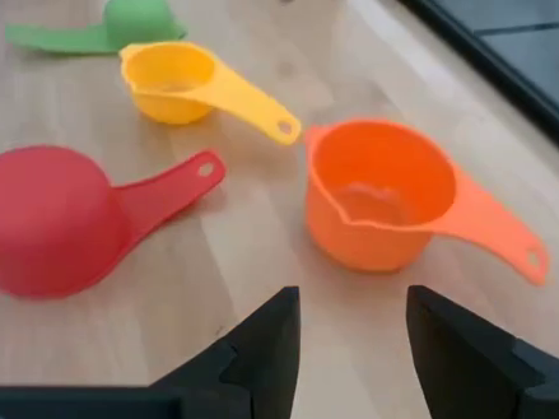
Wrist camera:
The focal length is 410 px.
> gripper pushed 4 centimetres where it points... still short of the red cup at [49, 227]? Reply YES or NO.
YES
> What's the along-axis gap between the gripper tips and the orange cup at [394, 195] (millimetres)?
about 166 millimetres
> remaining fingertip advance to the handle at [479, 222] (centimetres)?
about 10.6 centimetres
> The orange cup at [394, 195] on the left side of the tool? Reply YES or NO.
NO
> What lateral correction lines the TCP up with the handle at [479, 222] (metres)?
right 0.076 metres
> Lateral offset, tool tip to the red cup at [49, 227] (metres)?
left 0.132 metres
